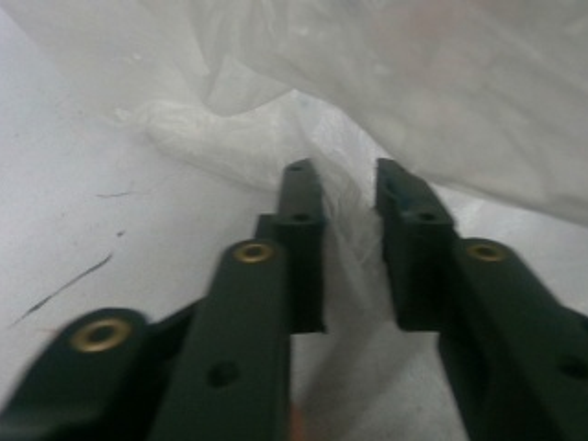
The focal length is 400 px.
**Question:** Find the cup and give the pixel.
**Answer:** The camera can't see the cup from here.

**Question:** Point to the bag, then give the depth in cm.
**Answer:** (487, 90), 12 cm

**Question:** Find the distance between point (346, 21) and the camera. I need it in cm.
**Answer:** 13 cm

